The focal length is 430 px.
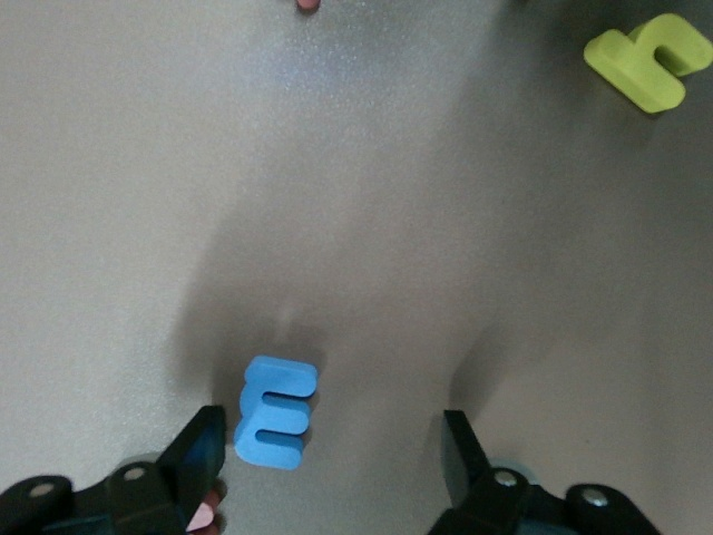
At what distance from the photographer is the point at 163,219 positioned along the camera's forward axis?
0.460 feet

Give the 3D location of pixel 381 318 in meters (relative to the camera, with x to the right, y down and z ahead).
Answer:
(0.007, 0.016, 0.149)

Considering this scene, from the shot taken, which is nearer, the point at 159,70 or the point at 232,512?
the point at 159,70

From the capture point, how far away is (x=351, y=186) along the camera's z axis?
0.466 feet

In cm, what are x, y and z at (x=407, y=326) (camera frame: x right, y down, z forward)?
(1.6, 1.9, 15.0)

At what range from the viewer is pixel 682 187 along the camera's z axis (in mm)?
148

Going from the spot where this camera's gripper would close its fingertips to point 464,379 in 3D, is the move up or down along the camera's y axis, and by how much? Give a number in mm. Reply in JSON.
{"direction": "up", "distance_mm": 24}

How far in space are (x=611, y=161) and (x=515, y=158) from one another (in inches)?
1.31

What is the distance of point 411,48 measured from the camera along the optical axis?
136mm

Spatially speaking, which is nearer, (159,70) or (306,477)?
(159,70)

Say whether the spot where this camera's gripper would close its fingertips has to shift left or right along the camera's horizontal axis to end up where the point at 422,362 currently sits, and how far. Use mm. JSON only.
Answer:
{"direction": "right", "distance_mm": 33}

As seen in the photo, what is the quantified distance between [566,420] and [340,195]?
0.12m

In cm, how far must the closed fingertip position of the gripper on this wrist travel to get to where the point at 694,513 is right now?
14.5

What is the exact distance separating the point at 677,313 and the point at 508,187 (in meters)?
0.08

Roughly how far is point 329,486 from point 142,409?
7.2 cm

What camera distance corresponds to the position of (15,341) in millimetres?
144

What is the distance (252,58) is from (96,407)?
12.9 cm

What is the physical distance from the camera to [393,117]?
0.457ft

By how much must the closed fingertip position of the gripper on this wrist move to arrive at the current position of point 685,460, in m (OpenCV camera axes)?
(0.135, 0.010, 0.000)

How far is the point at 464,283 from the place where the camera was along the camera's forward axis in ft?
0.49

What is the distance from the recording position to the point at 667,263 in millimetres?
152

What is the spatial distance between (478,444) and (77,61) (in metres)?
0.17

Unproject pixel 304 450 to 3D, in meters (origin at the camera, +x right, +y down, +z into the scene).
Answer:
(-0.020, 0.065, 0.156)

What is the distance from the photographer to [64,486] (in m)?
0.10
